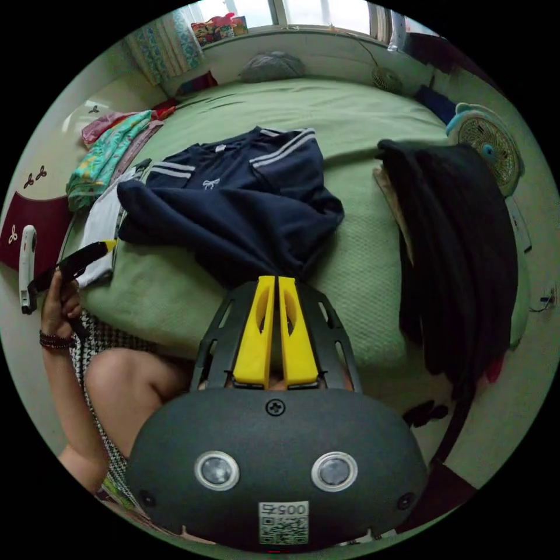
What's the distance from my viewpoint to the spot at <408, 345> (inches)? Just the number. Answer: 7.2
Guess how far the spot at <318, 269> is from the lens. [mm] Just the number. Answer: 223
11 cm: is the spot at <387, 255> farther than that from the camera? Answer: Yes.
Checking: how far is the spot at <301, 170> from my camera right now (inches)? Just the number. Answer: 9.4
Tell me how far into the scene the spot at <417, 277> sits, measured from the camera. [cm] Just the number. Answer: 16.3
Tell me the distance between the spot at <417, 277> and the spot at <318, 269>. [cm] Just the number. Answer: 13.6
